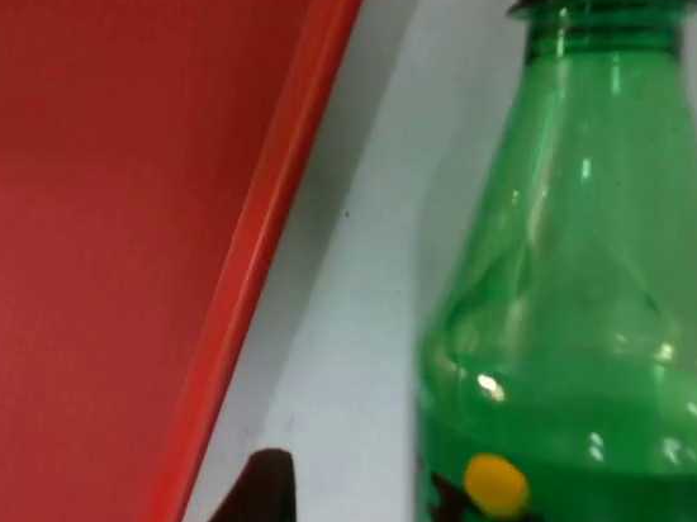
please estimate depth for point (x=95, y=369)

It's about 17.4 cm away.

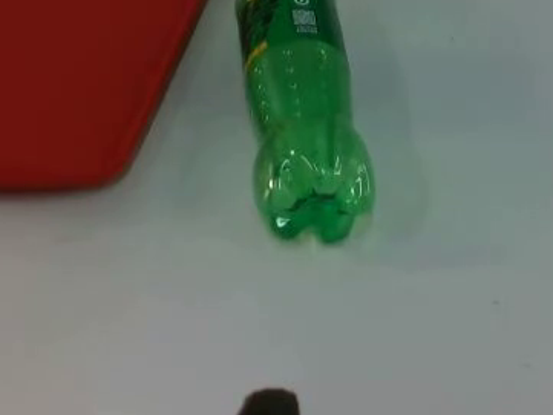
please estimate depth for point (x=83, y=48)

It's about 59.1 cm away.

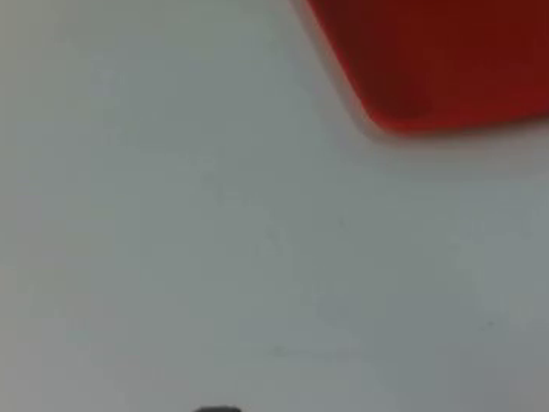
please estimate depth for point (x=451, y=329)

It's about 46.0 cm away.

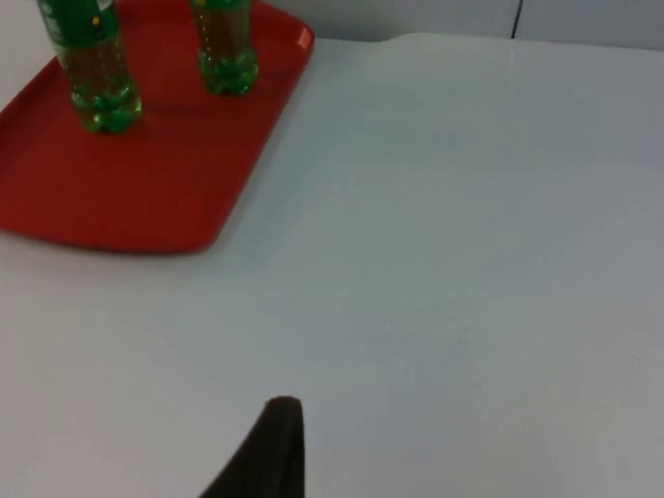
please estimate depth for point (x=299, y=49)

It's about 70.1 cm away.

